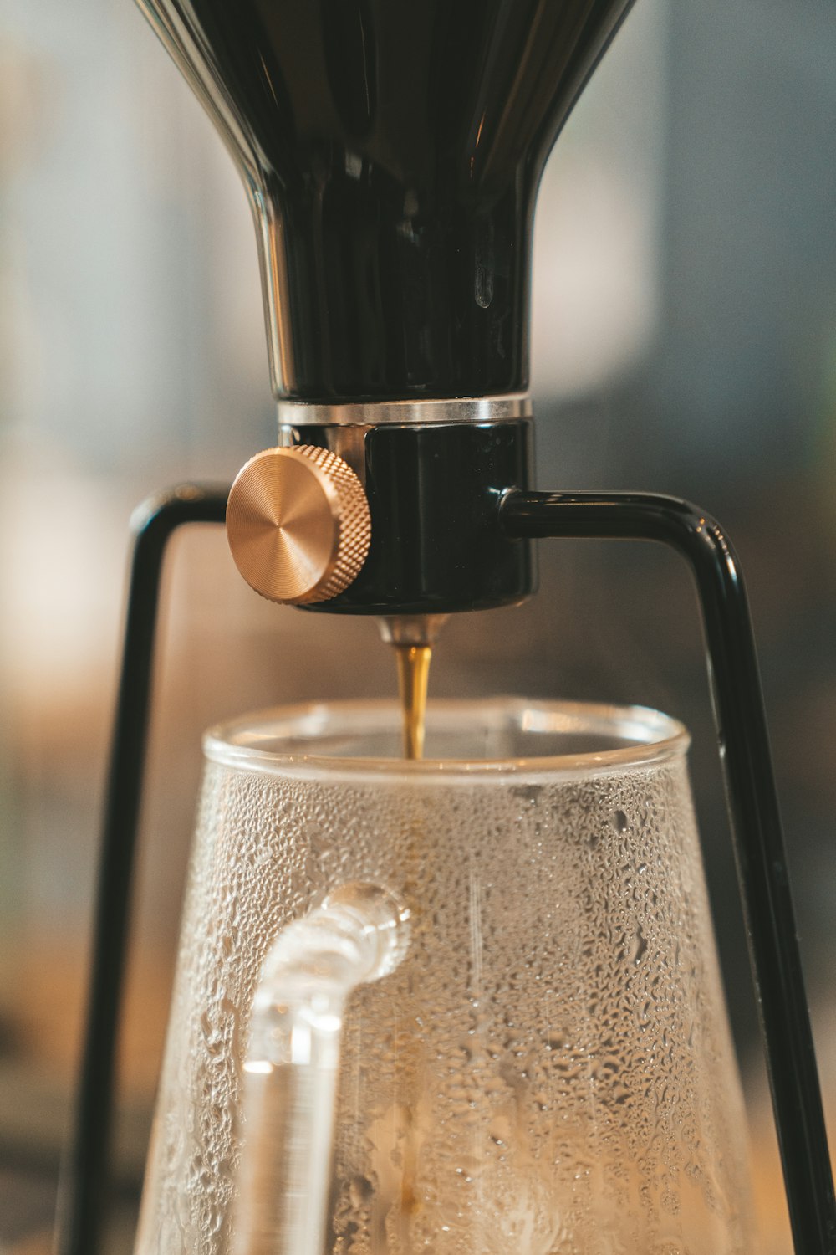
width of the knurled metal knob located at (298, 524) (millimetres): 25
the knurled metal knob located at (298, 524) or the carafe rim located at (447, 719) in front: knurled metal knob
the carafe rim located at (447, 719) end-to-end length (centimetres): 8.9
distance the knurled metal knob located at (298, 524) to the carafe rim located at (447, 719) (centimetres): 7.9
